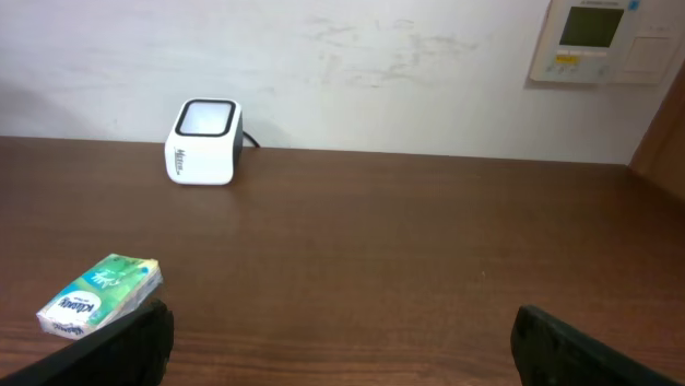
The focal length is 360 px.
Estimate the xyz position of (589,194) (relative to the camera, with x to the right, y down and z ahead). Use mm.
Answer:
(382, 2, 545)

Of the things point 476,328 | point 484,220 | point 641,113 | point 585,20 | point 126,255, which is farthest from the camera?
point 641,113

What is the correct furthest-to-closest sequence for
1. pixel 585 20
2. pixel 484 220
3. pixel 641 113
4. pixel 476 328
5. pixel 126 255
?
pixel 641 113
pixel 585 20
pixel 484 220
pixel 126 255
pixel 476 328

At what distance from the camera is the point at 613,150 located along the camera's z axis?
0.636 meters

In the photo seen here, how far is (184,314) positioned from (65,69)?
1.645 feet

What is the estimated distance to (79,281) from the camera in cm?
28.6

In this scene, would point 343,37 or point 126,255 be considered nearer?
point 126,255

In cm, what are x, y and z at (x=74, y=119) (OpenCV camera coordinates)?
(-45.9, -12.6, 60.0)

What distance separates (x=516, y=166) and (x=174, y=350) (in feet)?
1.909

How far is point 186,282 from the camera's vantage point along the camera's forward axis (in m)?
0.333

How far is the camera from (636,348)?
29.9 cm

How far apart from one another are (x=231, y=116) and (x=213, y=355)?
0.348m

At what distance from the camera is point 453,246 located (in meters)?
0.409

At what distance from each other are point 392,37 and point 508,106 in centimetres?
22.9

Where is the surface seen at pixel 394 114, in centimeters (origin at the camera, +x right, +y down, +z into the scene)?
(8.9, -13.3, 60.0)

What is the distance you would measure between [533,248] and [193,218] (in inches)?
15.92

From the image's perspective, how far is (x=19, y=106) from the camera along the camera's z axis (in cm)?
58.6

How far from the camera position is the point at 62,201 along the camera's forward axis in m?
0.438

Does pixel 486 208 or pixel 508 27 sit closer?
pixel 486 208

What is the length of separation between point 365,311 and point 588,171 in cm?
53.2

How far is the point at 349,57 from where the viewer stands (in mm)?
553

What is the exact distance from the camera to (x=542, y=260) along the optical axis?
39.5cm

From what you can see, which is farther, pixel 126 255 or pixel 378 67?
pixel 378 67
